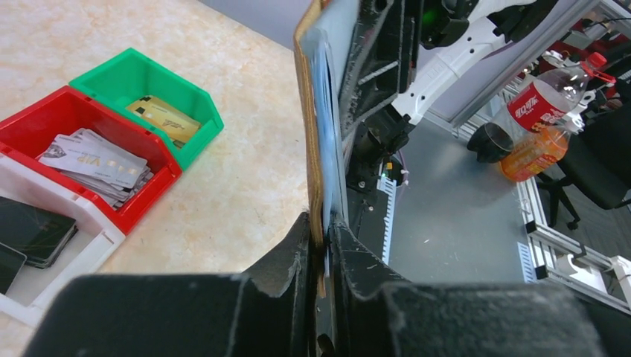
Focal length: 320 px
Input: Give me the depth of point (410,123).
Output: In this image, the depth of point (410,123) is roughly 56.7 cm.
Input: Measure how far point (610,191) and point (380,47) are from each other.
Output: The direct distance between point (610,191) and point (380,47) works out to 263.8 cm.
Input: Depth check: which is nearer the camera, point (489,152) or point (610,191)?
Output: Comparing how far point (489,152) and point (610,191) are from the camera, the nearer is point (489,152).
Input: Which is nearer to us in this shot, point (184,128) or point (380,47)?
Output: Of point (184,128) and point (380,47), the lower depth value goes to point (380,47).
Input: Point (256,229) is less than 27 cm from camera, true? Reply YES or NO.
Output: NO
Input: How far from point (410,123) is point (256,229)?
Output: Straight-line distance, point (256,229) to point (410,123): 32.0 cm.
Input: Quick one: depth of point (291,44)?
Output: Point (291,44) is at a depth of 84.9 cm.
